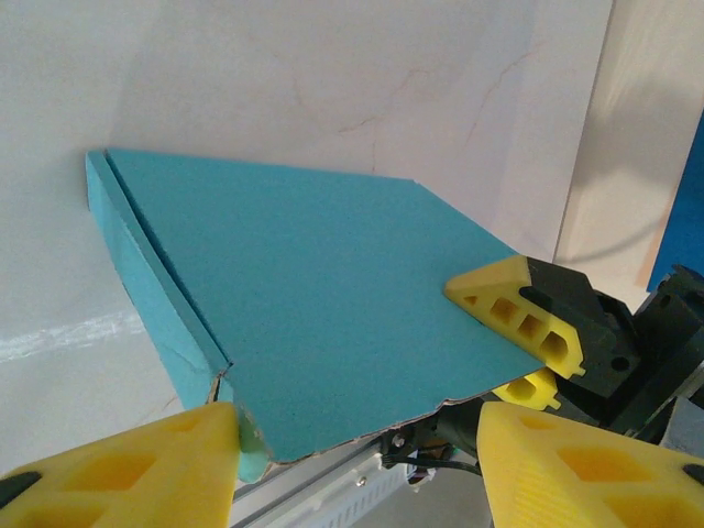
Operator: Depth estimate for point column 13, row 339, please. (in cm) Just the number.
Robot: 17.5
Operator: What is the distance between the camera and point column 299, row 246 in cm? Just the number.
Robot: 17.6
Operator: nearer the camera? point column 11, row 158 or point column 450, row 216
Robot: point column 11, row 158
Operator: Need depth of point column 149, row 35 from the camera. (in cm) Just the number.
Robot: 18.2
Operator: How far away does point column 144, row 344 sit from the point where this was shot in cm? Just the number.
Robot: 21.7
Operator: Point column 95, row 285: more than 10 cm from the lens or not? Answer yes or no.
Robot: yes
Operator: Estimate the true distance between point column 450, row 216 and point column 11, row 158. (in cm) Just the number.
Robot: 22.9
